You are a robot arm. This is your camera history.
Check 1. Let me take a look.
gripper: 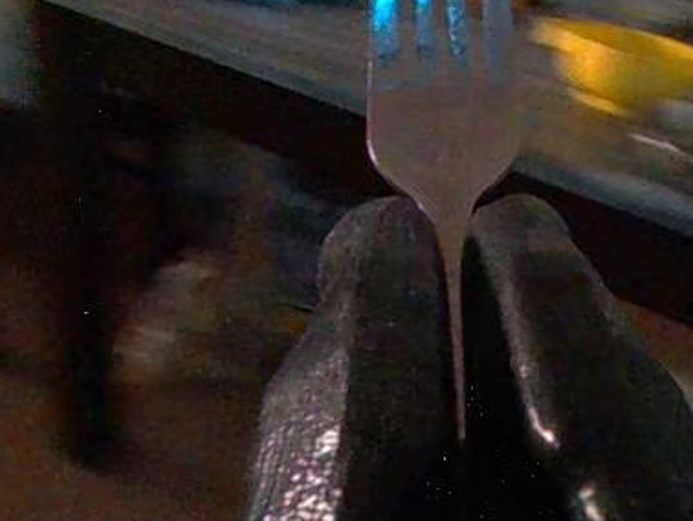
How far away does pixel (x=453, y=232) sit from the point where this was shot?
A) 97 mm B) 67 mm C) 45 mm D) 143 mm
A
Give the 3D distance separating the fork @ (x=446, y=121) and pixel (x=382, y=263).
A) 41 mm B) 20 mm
A
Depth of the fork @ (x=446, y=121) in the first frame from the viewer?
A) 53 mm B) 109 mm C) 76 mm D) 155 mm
B
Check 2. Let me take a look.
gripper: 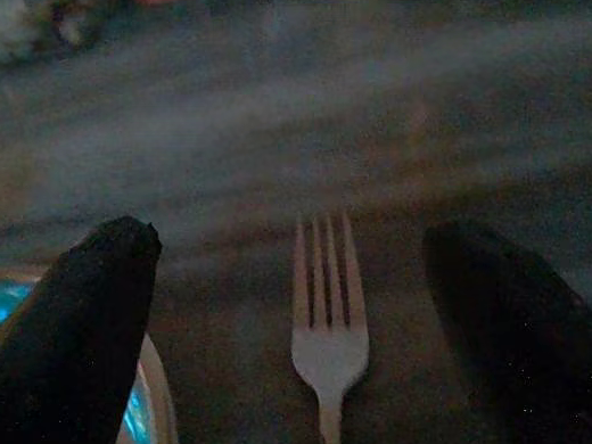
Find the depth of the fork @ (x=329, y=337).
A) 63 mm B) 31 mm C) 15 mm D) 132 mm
D
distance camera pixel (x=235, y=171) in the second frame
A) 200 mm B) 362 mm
A
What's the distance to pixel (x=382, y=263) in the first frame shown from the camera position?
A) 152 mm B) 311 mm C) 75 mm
C
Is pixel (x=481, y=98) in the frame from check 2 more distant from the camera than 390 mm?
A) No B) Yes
A
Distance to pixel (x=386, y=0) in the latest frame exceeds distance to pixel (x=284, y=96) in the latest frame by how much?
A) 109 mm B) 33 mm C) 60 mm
C
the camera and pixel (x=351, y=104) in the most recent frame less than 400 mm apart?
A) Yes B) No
A
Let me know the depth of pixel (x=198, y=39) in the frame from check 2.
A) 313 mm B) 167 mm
A
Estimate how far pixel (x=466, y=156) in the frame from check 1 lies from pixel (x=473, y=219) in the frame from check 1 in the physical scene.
13 mm
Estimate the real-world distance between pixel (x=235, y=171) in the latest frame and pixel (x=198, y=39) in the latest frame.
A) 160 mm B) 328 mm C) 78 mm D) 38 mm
A
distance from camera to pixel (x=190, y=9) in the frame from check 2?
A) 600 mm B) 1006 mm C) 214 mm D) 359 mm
D
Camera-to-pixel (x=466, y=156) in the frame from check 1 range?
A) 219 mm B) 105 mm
B
